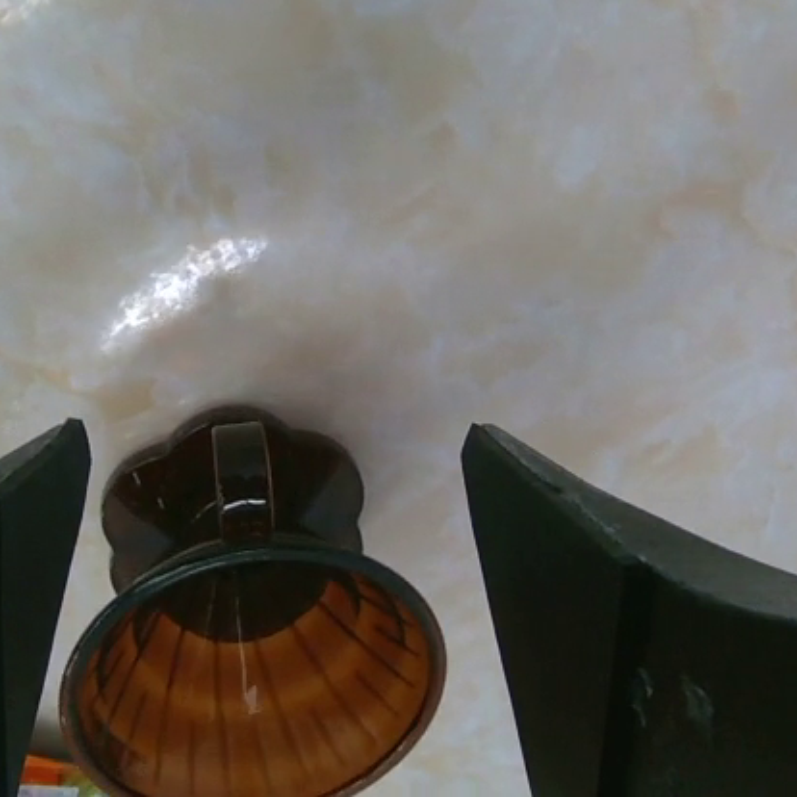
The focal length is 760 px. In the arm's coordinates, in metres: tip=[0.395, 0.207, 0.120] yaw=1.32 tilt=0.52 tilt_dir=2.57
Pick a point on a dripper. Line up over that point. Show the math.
Dripper: at (255, 663)
Where the gripper would land: (222, 286)
Error right in the image ≈ 0.004 m
Error up in the image ≈ -0.121 m
Image right, in the arm's axes = (cos(yaw), sin(yaw)) = (cos(1.32), sin(1.32)) = (0.248, 0.969)
Image up, in the arm's axes = (-sin(yaw), cos(yaw)) = (-0.969, 0.248)
Move = error right · image right + error up · image up = 0.004 · (0.248, 0.969) + (-0.121) · (-0.969, 0.248) = (0.118, -0.026) m
New position = tip + move = (0.395, 0.207) + (0.118, -0.026) = (0.513, 0.181) m
Length of the move = √(0.118² + (-0.026)²) = 0.121 m
Lined up before the move (within 0.02 m)? 0.121 ≥ 0.02, so no
